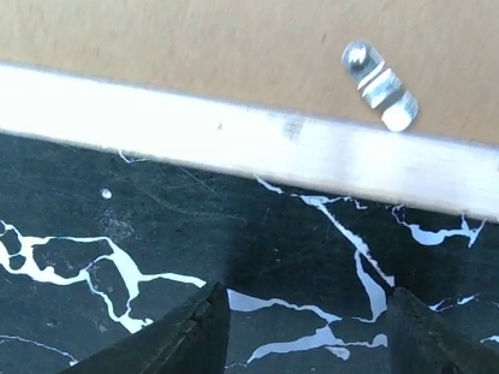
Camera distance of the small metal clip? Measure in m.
Approximately 0.133 metres
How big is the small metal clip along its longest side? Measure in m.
Approximately 0.025 metres
